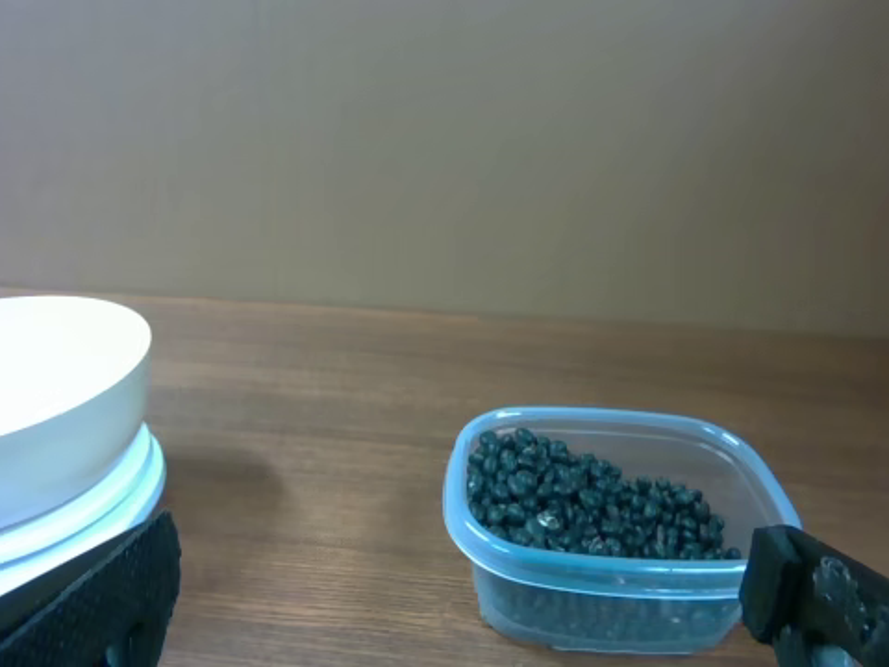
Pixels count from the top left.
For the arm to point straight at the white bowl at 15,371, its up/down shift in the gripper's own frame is 103 mm down.
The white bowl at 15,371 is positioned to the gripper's left.
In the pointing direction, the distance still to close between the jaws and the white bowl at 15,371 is 250 mm.
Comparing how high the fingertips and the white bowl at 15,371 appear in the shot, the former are lower.
